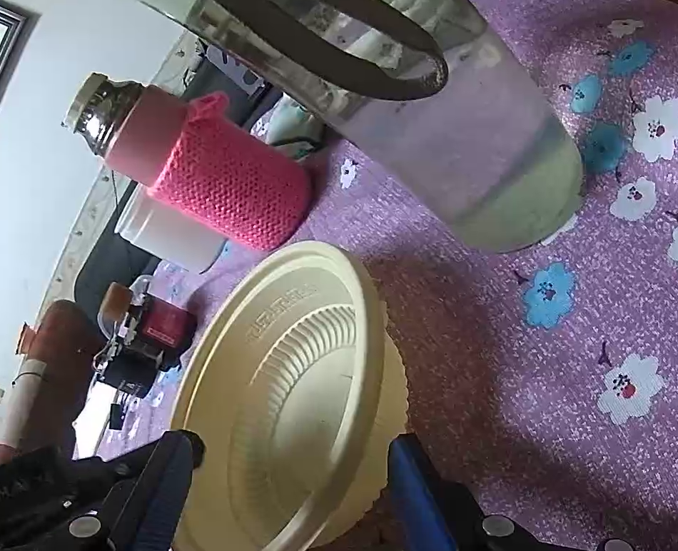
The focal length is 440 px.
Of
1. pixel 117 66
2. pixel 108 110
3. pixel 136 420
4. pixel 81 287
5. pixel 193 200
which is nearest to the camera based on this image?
pixel 108 110

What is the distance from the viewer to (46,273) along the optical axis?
1719mm

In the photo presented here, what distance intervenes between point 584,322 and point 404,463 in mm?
71

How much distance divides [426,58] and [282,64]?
38 mm

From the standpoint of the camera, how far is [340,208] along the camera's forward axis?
10.35 inches

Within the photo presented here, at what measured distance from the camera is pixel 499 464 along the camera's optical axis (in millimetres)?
117

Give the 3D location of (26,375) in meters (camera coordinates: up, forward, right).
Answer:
(-0.374, 1.396, -1.242)

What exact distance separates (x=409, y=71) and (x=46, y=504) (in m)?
0.16

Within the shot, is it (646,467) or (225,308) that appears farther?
(225,308)

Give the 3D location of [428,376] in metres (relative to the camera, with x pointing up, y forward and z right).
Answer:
(-0.036, 0.156, 0.033)

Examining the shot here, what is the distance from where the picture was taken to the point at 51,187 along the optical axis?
1509mm

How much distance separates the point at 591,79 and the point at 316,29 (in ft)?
0.42

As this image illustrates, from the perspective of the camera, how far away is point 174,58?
1.37 m

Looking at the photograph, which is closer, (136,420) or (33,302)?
(136,420)

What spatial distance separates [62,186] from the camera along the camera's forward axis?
5.002 feet

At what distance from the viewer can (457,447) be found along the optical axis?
5.16 inches

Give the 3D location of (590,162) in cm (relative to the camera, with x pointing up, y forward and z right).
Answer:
(4.4, 14.2, 9.5)

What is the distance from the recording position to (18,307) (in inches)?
70.08

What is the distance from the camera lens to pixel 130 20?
1246mm

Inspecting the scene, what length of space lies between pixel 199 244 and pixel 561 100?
34.8 centimetres

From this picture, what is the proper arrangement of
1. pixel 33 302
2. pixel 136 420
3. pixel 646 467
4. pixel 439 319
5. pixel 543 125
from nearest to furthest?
1. pixel 646 467
2. pixel 543 125
3. pixel 439 319
4. pixel 136 420
5. pixel 33 302

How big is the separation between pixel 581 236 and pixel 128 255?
160.0 cm

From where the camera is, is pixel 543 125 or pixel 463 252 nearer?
pixel 543 125
